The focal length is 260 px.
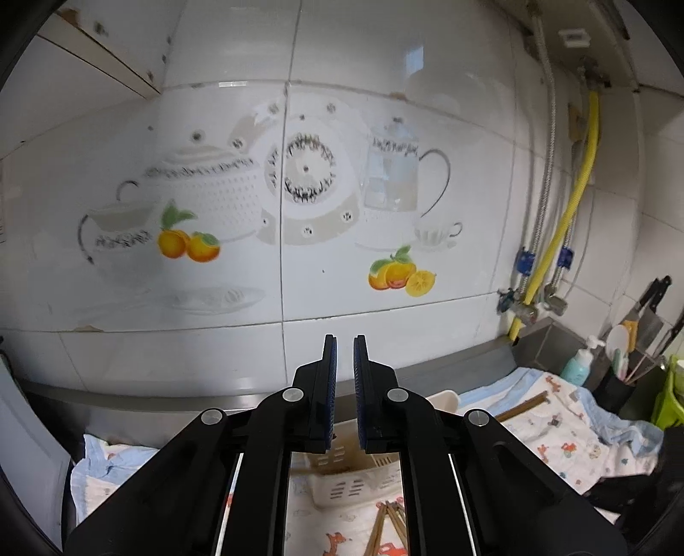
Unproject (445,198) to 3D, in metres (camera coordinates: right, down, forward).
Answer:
(0.123, -0.096, 0.298)

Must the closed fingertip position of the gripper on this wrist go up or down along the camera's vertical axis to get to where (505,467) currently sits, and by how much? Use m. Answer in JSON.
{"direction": "down", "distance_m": 0.019}

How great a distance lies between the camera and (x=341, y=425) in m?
0.252

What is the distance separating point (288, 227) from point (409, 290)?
17.3cm

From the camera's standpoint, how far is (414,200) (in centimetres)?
28.5

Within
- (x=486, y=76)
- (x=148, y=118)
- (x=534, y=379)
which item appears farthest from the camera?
(x=534, y=379)

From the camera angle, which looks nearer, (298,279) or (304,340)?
(298,279)

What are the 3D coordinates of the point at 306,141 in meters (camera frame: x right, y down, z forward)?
(-0.036, -0.127, 0.223)

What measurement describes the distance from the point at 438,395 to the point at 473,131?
0.341 metres

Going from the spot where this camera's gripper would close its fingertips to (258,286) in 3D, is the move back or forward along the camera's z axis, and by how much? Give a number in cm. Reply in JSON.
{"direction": "forward", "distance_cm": 13.2}

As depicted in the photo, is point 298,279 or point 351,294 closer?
point 298,279

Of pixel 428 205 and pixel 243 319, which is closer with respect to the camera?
pixel 243 319

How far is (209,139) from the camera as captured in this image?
0.191 meters

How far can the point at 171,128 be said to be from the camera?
0.173 meters

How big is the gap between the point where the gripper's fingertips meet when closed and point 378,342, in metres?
0.230

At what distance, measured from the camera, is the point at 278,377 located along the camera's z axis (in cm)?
31.8

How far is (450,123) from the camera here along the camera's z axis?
26.1 centimetres

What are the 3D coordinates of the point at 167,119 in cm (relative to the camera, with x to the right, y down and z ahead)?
(-16.2, -14.3, 16.7)

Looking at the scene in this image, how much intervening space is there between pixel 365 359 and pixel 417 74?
0.974 ft

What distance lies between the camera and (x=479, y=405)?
432 millimetres

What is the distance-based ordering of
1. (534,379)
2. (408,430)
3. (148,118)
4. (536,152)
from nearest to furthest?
1. (408,430)
2. (148,118)
3. (536,152)
4. (534,379)

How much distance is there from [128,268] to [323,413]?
0.841ft

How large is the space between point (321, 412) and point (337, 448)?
0.240 meters

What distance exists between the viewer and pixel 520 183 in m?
0.335

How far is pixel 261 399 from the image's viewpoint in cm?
30.7

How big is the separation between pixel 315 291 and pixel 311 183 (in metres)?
0.116

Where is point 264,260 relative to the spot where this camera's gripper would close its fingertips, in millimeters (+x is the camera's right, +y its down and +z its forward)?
(-80, -51, 125)
